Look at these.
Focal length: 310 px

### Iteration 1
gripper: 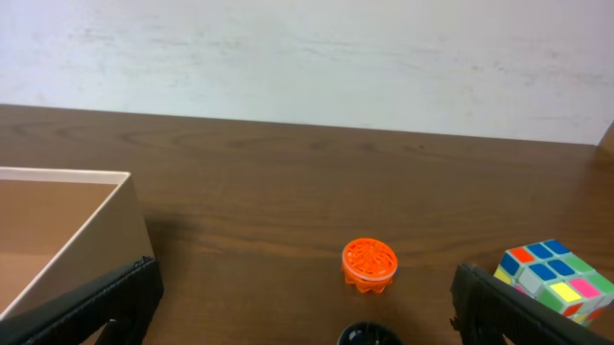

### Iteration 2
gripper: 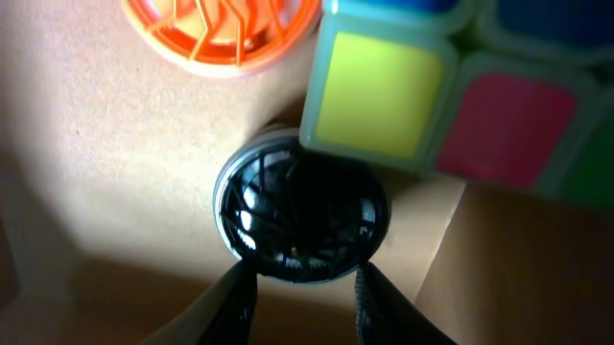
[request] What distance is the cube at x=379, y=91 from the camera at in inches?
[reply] 2.4 in
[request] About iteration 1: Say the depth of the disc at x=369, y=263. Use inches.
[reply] 11.4 in
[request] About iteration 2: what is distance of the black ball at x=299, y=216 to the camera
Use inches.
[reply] 3.6 in
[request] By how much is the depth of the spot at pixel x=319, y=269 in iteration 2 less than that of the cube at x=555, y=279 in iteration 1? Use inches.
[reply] 5.7 in
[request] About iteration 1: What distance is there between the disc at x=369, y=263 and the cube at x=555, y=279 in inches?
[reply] 5.7 in
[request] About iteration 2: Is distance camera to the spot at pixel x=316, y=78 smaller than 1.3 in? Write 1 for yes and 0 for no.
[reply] 0
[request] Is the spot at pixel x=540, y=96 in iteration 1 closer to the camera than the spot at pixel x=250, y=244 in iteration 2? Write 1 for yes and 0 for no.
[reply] 0
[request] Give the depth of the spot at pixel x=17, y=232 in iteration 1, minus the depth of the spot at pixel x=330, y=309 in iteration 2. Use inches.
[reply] 5.9 in
